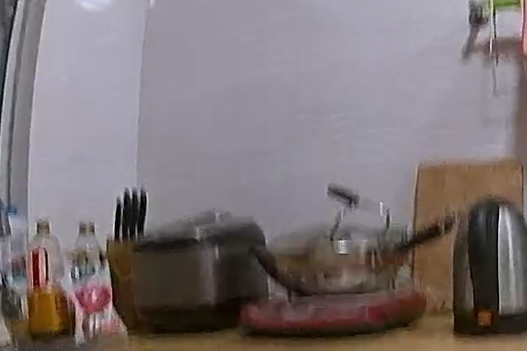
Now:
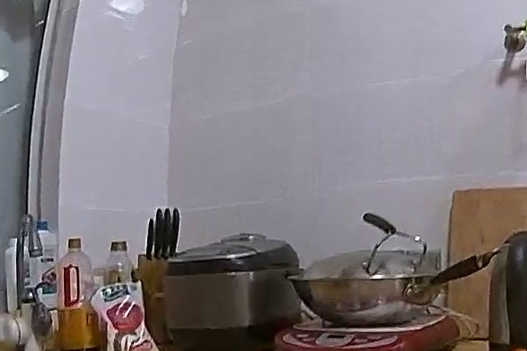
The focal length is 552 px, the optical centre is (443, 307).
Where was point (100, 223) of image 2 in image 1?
[70, 202]
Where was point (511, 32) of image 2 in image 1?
[475, 8]
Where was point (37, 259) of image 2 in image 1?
[6, 244]
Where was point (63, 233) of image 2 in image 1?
[32, 217]
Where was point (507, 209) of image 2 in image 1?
[473, 183]
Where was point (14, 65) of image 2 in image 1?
out of view
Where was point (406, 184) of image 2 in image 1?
[372, 160]
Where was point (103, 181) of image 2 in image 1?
[72, 166]
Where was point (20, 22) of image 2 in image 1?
out of view
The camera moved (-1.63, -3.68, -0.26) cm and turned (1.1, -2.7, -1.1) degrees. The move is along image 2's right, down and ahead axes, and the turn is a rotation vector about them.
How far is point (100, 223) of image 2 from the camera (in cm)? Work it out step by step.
Match in image 1: (70, 202)
Lens distortion: too large to triangulate
Depth ≈ 132.6 cm
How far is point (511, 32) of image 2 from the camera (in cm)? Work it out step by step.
Match in image 1: (475, 8)
Lens distortion: too large to triangulate
Depth ≈ 119.8 cm
